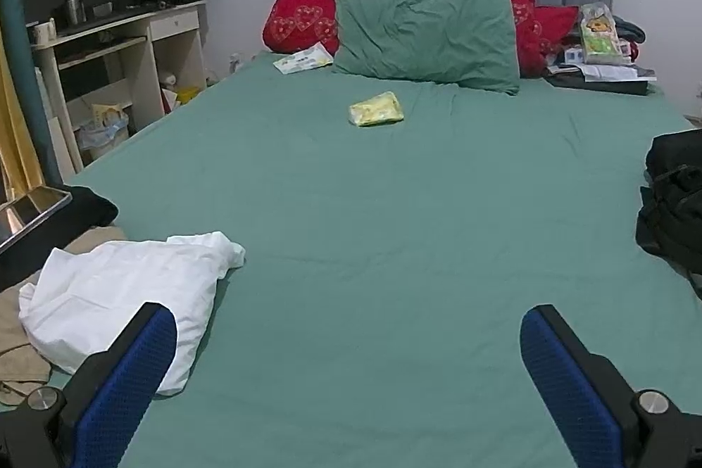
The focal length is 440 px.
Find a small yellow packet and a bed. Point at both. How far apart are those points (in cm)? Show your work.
Small yellow packet: at (376, 108), depth ≈ 96.7 cm
Bed: at (389, 216), depth ≈ 64.3 cm
Difference in the image plane ≈ 22.0 cm
Depth difference = 96.7 − 64.3 = 32.4 cm
Distance = √(difference in the image plane² + depth difference²) = √(22.0² + 32.4²) = 39.2 cm
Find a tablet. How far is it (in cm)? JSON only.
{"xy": [1, 237], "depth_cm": 48.2}
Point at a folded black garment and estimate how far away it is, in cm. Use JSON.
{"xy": [93, 209], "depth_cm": 56.4}
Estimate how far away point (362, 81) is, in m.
1.276
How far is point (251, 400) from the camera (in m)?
0.378
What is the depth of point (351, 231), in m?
0.616
